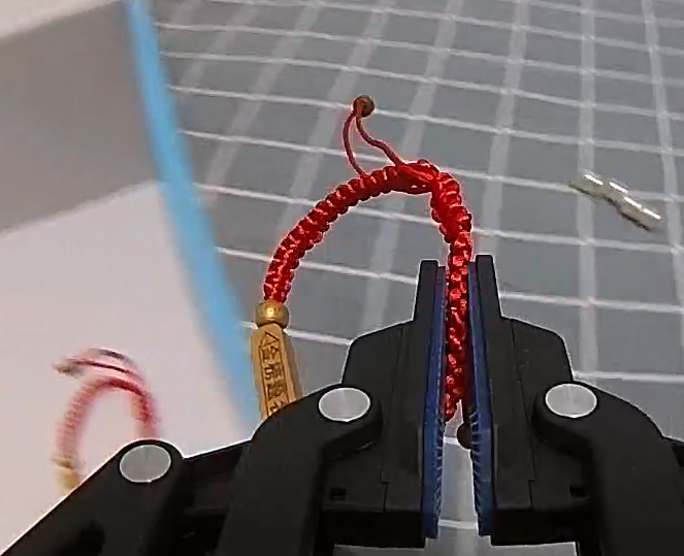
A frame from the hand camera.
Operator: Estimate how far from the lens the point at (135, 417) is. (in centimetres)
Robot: 27.2 centimetres.
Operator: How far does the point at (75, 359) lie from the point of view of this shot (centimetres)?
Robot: 28.8 centimetres.
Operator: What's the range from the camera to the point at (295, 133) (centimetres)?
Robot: 35.7 centimetres.
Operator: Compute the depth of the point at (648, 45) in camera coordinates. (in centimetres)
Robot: 38.9 centimetres.
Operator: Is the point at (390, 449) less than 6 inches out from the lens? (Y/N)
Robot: Y.
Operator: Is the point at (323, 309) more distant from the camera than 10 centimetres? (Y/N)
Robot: Y.
